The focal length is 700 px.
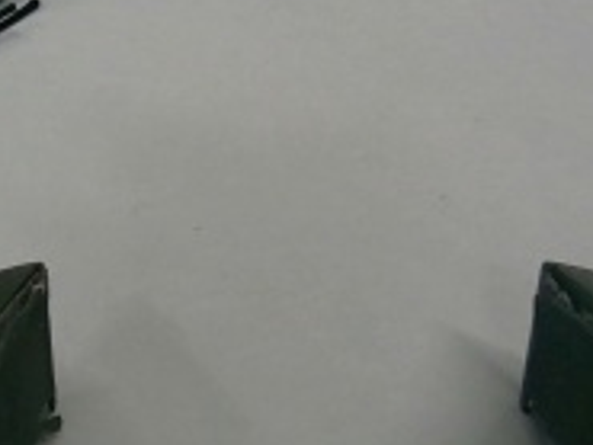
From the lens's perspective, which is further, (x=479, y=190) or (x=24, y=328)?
(x=479, y=190)

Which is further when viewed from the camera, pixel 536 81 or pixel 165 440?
pixel 536 81

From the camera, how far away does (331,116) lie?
0.480 feet

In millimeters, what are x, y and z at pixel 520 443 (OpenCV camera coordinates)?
(34, 34, 109)

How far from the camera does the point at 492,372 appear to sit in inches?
4.55

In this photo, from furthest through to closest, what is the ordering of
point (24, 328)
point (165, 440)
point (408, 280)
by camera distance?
point (408, 280)
point (165, 440)
point (24, 328)

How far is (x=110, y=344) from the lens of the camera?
0.113 meters

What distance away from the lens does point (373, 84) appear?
153 mm

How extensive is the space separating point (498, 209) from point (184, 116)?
0.211ft

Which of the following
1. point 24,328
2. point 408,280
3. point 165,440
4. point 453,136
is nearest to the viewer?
point 24,328

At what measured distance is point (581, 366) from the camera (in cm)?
8.4

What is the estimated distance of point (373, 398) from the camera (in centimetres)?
11.1

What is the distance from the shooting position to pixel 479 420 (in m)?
0.111

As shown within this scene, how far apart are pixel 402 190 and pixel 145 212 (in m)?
0.049

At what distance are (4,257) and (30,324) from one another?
4.4cm

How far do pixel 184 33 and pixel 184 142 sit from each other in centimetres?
3.3

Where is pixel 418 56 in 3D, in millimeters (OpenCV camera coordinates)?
(26, -36, 159)

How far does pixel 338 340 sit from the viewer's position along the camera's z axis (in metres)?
0.117

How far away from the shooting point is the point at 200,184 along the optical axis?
0.134 meters

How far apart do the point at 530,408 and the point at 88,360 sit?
2.79 inches

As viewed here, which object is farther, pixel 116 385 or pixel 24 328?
pixel 116 385

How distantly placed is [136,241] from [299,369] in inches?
1.49

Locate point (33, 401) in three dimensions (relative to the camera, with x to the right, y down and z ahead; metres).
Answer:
(-0.032, 0.022, 0.082)
